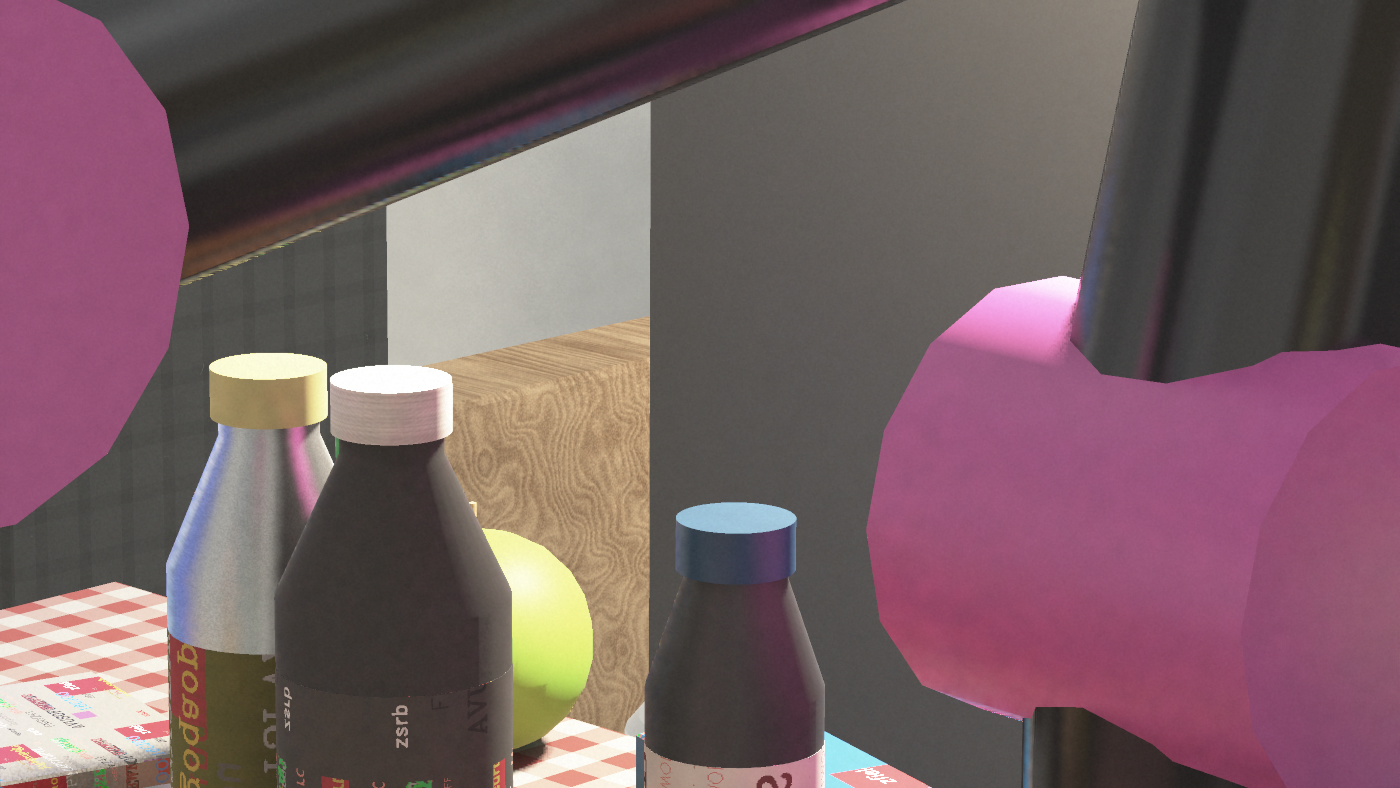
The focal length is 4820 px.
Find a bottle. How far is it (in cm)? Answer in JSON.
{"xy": [735, 660], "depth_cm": 118.6}
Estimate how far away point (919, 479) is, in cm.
112.3
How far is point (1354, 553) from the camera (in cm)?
107.5
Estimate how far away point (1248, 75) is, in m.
1.087
